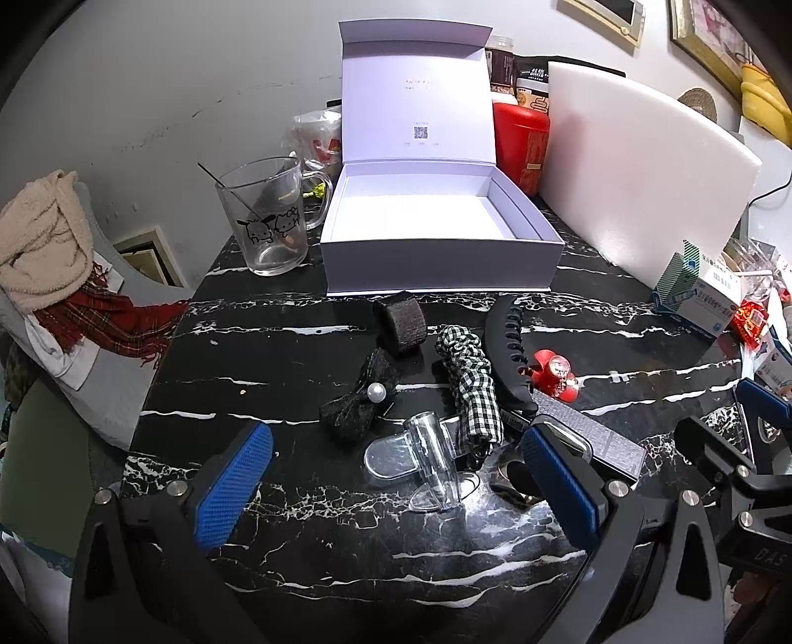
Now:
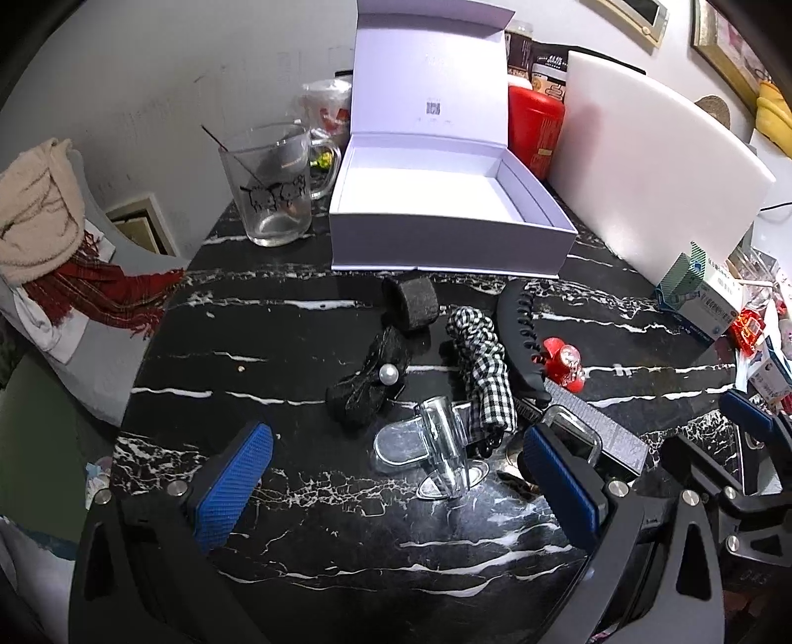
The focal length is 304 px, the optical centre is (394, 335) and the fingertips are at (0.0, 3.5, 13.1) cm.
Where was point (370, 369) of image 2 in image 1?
[360, 388]
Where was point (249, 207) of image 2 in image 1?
[247, 240]
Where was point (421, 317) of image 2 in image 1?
[409, 337]
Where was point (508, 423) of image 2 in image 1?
[492, 435]
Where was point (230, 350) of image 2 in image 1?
[233, 375]
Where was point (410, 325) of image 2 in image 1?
[399, 345]
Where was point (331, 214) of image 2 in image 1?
[323, 243]
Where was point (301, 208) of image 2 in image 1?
[297, 238]
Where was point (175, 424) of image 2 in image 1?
[181, 443]
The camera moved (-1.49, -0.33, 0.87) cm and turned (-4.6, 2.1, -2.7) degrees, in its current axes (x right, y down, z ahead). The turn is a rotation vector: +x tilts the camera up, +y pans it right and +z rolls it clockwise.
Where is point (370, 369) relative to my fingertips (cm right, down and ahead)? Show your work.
Same point in image 1: (360, 388)
Lens distortion: small
With the camera's turn undone = (360, 388) rotated by (4.6, -2.1, 2.7) degrees = (347, 361)
Shift in x = 347 - 370 = -23 px
Pixels from centre = 347 - 394 = -47 px
Depth = (focal length × move right - pixels from centre × move ahead) / shift = (304 × (-1.49) - (-47) × 0.87) / (-23) = (-452.96 - (-40.89)) / (-23) = -412.07 / (-23) = 17.9 cm
Right of the camera = (x - centre x) × depth / focal length = (370 - 394) × 17.9 / 304 = -1.4 cm
Down from the camera = (y - centre y) × depth / focal length = (369 - 335) × 17.9 / 304 = 2.0 cm
From the fingertips = (right, down, depth) - fingertips = (-1.4, 2.0, 17.9) - (0.0, 3.5, 13.1) = (-1.4, -1.5, 4.8) cm
If I closed now, would that point be between the fingertips? no
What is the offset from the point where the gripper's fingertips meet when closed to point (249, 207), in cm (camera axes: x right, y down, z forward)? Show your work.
Same point in image 1: (247, 240)
Lens distortion: too large to triangulate
Depth ≈ 23.7 cm
Right of the camera ≈ -13.3 cm
Down from the camera ≈ -11.6 cm
From the fingertips = (right, down, depth) - fingertips = (-13.3, -11.6, 23.7) - (0.0, 3.5, 13.1) = (-13.3, -15.1, 10.6) cm
If I closed now, would that point be between the fingertips? no
